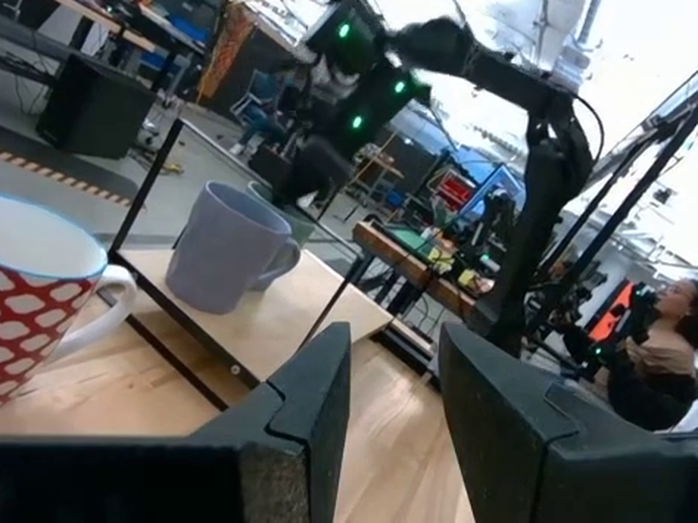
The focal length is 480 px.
Operator: To put the spotted mug at the image centre by turning the camera, should the camera turn right or left?
Robot: left
Operator: Which side of the white handle, right or left in the camera view, faces away from the spotted mug?
Robot: right
Operator: Taking x to grow rightward, would the offset dx = x_centre - x_object for the white handle be negative or positive?
Robot: positive
